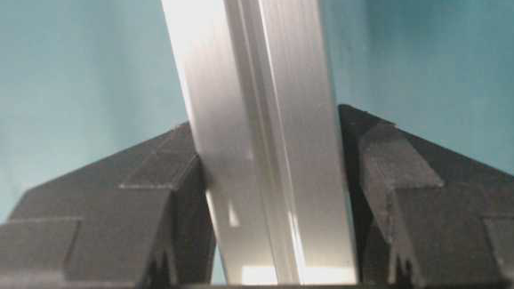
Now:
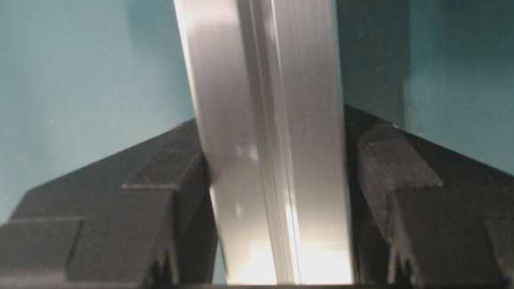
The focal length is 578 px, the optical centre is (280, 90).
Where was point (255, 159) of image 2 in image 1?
moved
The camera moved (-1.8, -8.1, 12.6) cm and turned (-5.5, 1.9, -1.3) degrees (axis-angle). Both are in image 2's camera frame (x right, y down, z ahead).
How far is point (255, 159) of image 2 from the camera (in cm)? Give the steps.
Same point in image 1: it moved, so can't triangulate
Depth: about 11.4 cm
